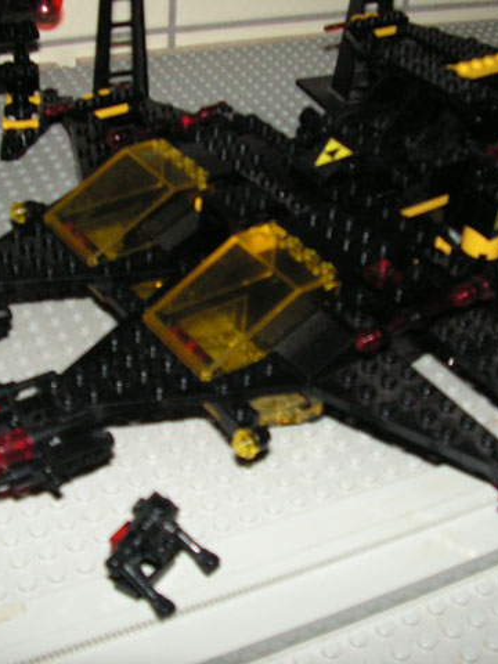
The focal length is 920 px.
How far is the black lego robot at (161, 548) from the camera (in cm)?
24.2
